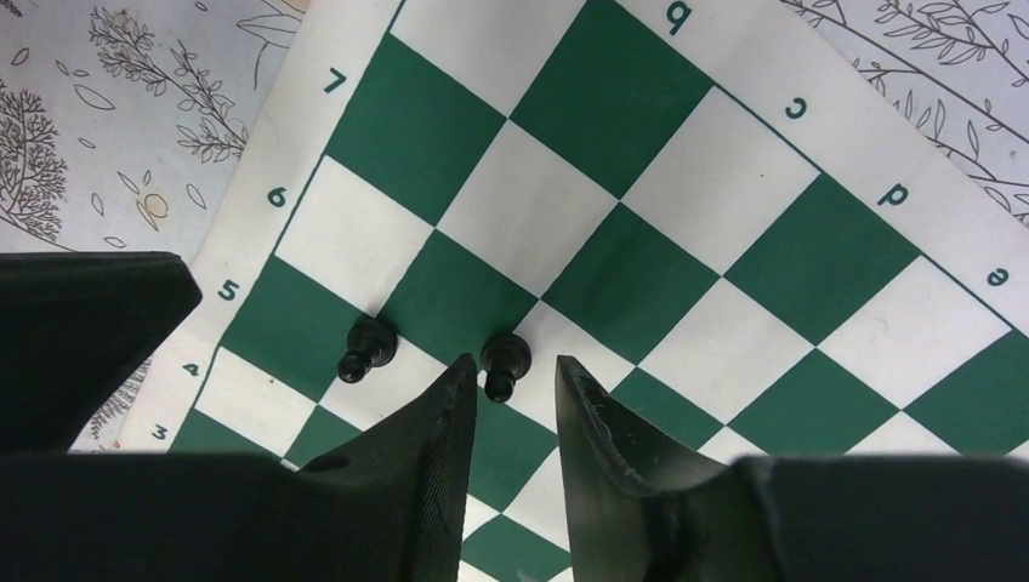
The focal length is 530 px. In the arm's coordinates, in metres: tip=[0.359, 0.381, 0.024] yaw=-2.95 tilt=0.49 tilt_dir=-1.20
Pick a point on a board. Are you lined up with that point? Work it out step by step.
Board: pixel (609, 176)
Spot straight below the gripper: (519, 347)
Gap right in the image ~ 0.025 m
Gap up in the image ~ 0.050 m
Image right, in the arm's axes = (cos(yaw), sin(yaw)) = (cos(-2.95), sin(-2.95)) = (-0.982, -0.190)
Image up, in the arm's axes = (-sin(yaw), cos(yaw)) = (0.190, -0.982)
Move = gap right * image right + gap up * image up = 0.025 * (-0.982, -0.190) + 0.050 * (0.190, -0.982) = (-0.015, -0.054) m
Goal = tip + move = (0.359, 0.381) + (-0.015, -0.054) = (0.344, 0.327) m
Distance to move = sqrt((-0.015)**2 + (-0.054)**2) = 0.056 m
Lined up (within 0.02 m)? 0.056 >= 0.02, so no
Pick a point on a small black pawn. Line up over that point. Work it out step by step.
Small black pawn: pixel (505, 357)
Spot straight below the gripper: (519, 347)
Gap right in the image ~ -0.004 m
Gap up in the image ~ -0.002 m
Image right, in the arm's axes = (cos(yaw), sin(yaw)) = (cos(-2.95), sin(-2.95)) = (-0.982, -0.190)
Image up, in the arm's axes = (-sin(yaw), cos(yaw)) = (0.190, -0.982)
Move = gap right * image right + gap up * image up = -0.004 * (-0.982, -0.190) + (-0.002) * (0.190, -0.982) = (0.004, 0.003) m
Goal = tip + move = (0.359, 0.381) + (0.004, 0.003) = (0.363, 0.384) m
Distance to move = sqrt(0.004**2 + 0.003**2) = 0.005 m
Lined up already (within 0.02 m)? 0.005 < 0.02, so yes
